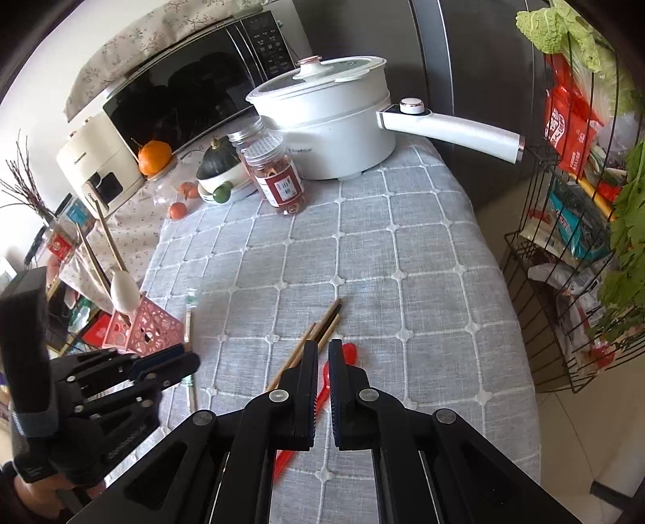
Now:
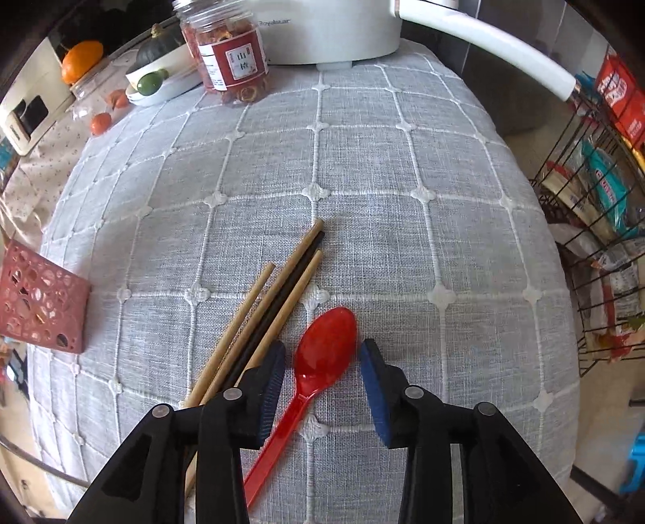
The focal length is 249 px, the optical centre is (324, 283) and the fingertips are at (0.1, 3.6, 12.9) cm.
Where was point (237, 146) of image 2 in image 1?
[291, 250]
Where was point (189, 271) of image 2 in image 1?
[267, 326]
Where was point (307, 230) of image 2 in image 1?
[332, 303]
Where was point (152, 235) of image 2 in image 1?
[241, 304]
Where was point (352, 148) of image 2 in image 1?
[359, 249]
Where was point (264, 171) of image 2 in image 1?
[308, 268]
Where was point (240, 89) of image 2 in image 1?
[287, 205]
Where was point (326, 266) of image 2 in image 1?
[342, 322]
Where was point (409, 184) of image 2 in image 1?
[391, 270]
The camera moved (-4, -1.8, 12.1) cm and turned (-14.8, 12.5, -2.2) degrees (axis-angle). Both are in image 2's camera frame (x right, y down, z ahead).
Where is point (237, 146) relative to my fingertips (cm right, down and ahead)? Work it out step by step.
Same point in image 1: (291, 250)
Lens distortion: too large to triangulate
Depth by eye ≈ 17.3 cm
Right of the camera ≈ -7.1 cm
Down from the camera ≈ -11.2 cm
Offset = (right, down, depth) − fingertips = (-7.1, -11.2, 17.3) − (0.1, 3.6, 12.9) = (-7.2, -14.8, 4.4) cm
Between the fingers? no
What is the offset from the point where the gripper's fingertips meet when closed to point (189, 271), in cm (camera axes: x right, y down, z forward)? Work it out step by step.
Same point in image 1: (267, 326)
Lens distortion: too large to triangulate
Depth by eye ≈ 14.3 cm
Right of the camera ≈ -8.7 cm
Down from the camera ≈ -0.8 cm
Offset = (right, down, depth) − fingertips = (-8.7, -0.8, 14.3) − (0.1, 3.6, 12.9) = (-8.8, -4.4, 1.4) cm
Between the fingers? no
